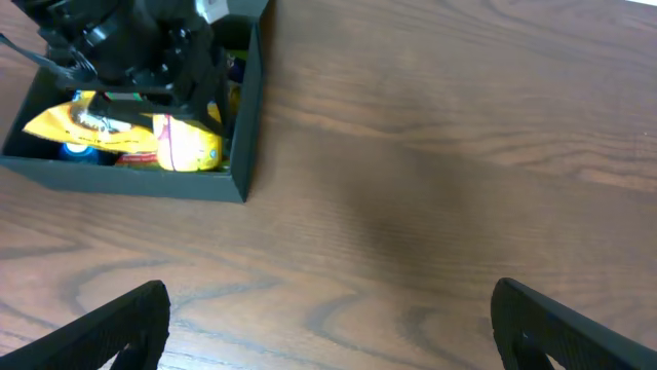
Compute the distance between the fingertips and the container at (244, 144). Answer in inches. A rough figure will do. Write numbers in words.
ten inches
